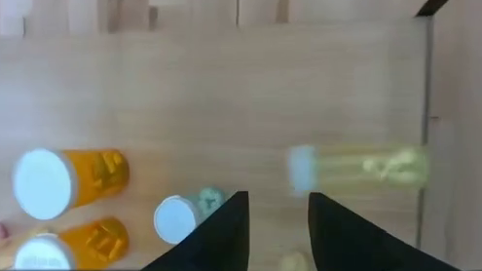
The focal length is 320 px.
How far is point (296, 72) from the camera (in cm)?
22.3
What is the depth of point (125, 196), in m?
0.257
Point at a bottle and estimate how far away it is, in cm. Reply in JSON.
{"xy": [87, 248], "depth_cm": 21.7}
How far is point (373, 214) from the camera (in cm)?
21.6
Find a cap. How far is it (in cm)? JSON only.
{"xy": [44, 175], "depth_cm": 19.5}
